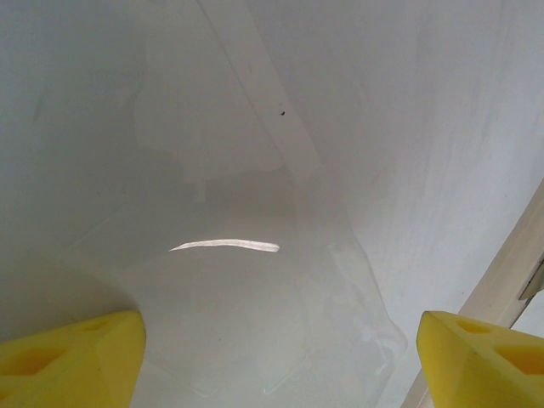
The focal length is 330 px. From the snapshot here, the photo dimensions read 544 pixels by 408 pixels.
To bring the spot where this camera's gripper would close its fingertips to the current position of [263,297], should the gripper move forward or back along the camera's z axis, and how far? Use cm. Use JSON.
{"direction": "forward", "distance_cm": 2.0}

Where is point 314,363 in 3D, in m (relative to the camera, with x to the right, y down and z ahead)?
(0.016, 0.066, 0.138)

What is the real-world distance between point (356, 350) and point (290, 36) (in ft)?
0.426

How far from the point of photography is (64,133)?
0.071m

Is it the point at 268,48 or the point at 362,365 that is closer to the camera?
the point at 268,48

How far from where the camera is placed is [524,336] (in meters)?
0.073

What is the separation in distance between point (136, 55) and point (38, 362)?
0.229ft

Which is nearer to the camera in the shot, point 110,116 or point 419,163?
point 110,116

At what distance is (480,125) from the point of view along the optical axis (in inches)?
5.15

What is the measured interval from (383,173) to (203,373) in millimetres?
93

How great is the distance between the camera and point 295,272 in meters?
0.115

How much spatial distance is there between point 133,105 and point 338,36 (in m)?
0.057

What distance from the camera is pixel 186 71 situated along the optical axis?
78 mm

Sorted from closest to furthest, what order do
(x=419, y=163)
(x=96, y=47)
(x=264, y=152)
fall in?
1. (x=96, y=47)
2. (x=264, y=152)
3. (x=419, y=163)

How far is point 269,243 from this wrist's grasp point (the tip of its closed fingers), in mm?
26

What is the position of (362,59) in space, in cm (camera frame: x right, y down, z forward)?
(2.5, -4.2, 9.7)

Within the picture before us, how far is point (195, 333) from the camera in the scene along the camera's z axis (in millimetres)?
106

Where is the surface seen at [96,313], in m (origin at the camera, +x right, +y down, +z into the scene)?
(-0.048, 0.029, 0.089)

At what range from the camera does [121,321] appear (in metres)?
0.082

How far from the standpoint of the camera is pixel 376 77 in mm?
101

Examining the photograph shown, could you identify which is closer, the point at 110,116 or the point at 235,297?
the point at 110,116

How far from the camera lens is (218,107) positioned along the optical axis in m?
0.084

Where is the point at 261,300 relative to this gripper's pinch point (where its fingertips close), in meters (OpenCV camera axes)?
(-0.006, -0.003, 0.020)

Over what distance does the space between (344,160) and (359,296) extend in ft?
0.196

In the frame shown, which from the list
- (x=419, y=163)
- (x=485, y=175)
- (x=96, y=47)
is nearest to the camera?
(x=96, y=47)

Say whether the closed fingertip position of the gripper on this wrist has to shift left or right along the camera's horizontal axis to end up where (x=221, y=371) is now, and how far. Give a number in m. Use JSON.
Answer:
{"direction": "left", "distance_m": 0.021}

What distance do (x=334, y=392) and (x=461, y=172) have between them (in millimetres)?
112
